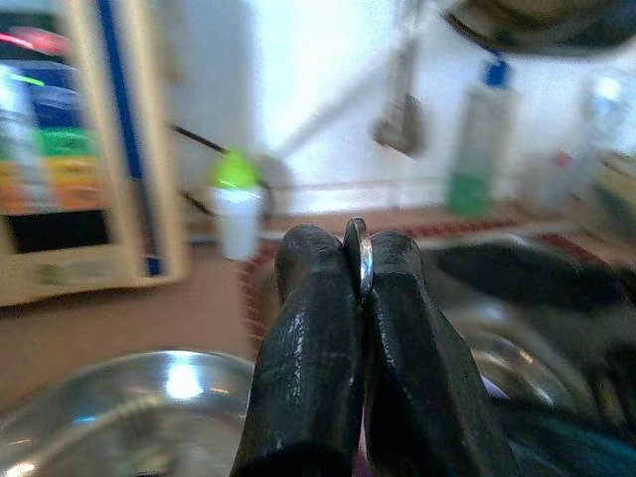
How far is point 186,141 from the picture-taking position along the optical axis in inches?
17.59

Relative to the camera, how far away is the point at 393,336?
2.49 inches

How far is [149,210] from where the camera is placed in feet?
1.029

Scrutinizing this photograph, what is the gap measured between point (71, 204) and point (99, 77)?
9.4cm

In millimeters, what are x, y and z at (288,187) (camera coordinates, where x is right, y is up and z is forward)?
(-42, 66, 515)

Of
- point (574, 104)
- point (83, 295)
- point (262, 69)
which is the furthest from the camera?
point (574, 104)

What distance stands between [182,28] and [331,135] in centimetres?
20.1

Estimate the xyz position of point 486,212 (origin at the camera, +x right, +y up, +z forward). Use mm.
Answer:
(235, 37, 569)

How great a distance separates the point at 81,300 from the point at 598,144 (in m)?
0.635

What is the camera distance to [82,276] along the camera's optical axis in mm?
319

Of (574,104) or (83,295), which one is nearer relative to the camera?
(83,295)

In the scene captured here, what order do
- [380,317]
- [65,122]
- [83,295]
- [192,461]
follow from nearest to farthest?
[380,317] → [192,461] → [65,122] → [83,295]

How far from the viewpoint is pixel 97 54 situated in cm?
25.8

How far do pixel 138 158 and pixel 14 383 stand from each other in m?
0.175

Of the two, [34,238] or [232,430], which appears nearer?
[232,430]

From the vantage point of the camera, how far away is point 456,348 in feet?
0.210

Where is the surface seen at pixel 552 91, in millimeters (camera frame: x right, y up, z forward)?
(338, 215, 583)

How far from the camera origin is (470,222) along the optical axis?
55.3 cm

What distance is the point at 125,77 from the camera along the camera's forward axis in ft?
0.881

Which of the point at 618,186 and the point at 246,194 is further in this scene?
the point at 618,186

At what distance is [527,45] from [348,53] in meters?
0.232

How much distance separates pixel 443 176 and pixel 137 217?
428mm

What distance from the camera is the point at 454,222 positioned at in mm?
549
